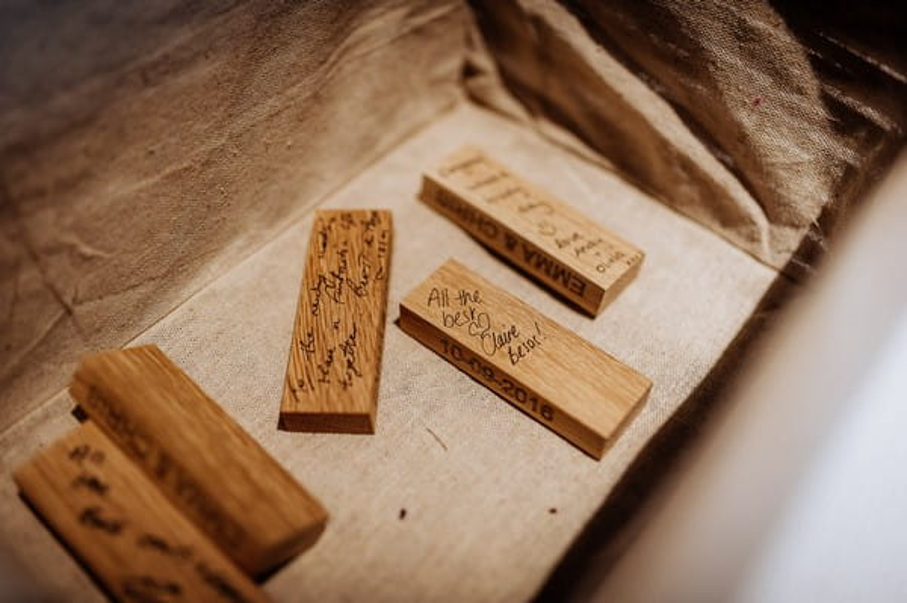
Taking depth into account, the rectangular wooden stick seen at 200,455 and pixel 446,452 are 64 mm apart.
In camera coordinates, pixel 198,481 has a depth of 243 mm.
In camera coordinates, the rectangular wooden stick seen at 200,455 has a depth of 246 mm.
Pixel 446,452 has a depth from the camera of 269 mm.
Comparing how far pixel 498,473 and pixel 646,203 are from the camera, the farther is pixel 646,203.
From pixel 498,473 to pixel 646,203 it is 113 mm.
